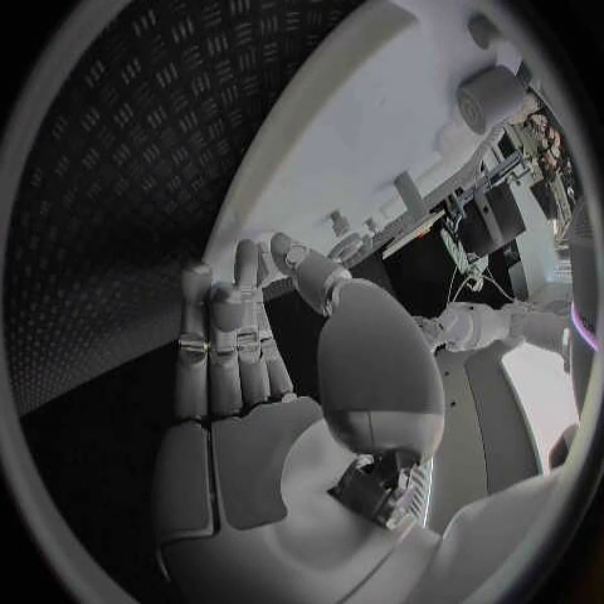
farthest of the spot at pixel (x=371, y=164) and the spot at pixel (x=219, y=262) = The spot at pixel (x=219, y=262)
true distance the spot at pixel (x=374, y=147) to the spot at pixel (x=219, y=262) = 4.5 inches
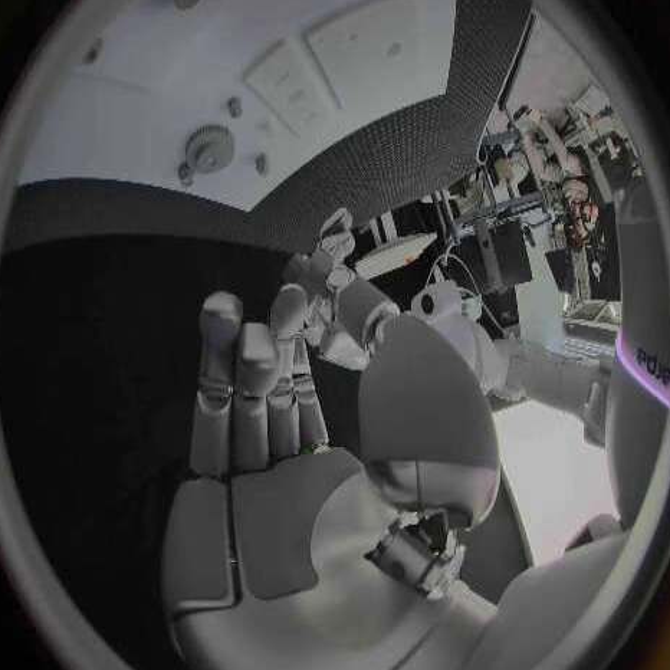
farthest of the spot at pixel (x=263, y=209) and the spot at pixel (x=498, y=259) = The spot at pixel (x=498, y=259)
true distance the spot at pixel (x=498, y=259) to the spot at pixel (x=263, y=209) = 47.9 inches
